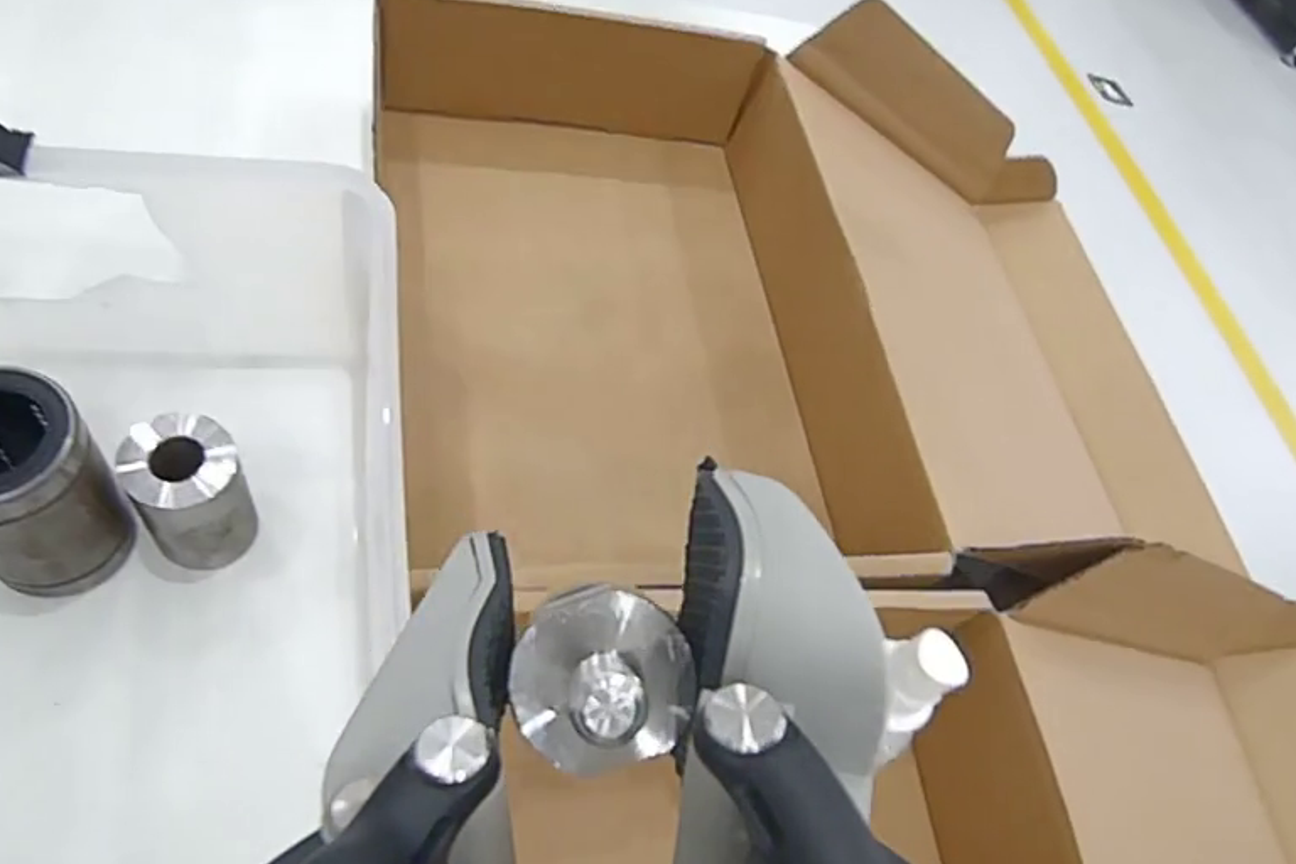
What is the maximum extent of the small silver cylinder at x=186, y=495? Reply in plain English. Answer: 2.4 inches or so.
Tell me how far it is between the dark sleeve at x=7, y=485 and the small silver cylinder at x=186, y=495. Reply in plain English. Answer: ~2.0 inches
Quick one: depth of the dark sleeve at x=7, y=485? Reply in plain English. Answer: Looks like 9.4 inches.
